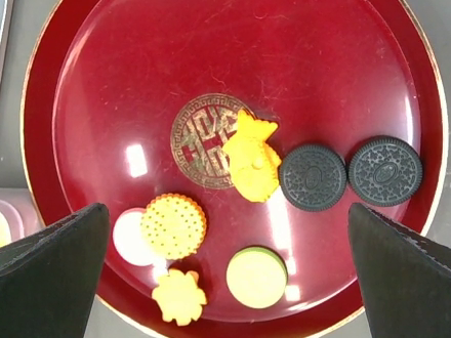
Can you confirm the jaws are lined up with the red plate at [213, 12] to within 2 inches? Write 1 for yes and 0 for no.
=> 1
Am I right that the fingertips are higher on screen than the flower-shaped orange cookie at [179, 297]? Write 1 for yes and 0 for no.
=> 1
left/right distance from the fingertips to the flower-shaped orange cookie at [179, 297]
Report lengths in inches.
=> left 1.6 inches
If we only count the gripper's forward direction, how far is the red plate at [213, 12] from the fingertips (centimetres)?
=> around 18.1 centimetres
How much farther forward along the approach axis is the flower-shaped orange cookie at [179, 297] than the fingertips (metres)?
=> around 0.033 metres
